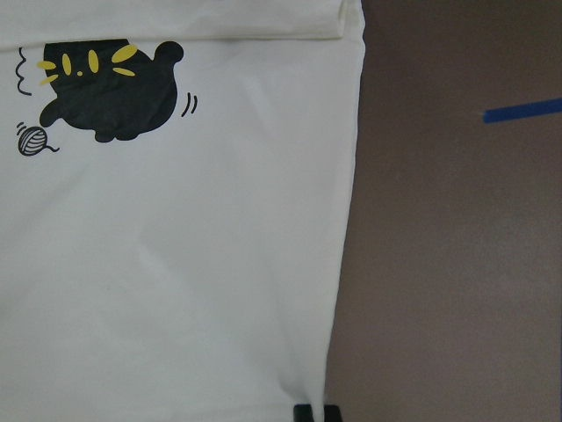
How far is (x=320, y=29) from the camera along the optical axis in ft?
0.979

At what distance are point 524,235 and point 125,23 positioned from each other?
0.339m

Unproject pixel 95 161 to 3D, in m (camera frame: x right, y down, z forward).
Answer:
(-0.149, -0.039, 0.324)

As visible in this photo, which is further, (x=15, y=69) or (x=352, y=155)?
(x=15, y=69)

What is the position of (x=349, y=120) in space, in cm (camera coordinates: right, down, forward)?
(5.0, -6.6, 29.9)

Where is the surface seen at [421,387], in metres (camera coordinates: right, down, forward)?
(0.102, 0.129, 0.295)

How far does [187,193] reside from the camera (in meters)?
0.311

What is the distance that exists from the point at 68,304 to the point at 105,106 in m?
0.160

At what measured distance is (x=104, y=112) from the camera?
32.7 cm

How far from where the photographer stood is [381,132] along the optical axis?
0.305 meters

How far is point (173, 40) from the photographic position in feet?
1.043

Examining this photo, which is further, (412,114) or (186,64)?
(186,64)

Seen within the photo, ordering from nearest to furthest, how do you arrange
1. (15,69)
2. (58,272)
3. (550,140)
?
(550,140)
(58,272)
(15,69)

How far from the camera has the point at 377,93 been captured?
306 mm

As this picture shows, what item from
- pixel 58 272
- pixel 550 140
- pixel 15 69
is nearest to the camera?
pixel 550 140

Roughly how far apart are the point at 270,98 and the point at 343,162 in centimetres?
7.4

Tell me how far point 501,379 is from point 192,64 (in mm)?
328

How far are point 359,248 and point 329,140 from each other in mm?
84

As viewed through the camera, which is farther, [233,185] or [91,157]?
[91,157]

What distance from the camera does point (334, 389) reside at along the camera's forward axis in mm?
310

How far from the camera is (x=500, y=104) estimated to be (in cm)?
29.1

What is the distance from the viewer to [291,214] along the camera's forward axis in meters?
0.295

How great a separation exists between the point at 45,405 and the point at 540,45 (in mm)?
450
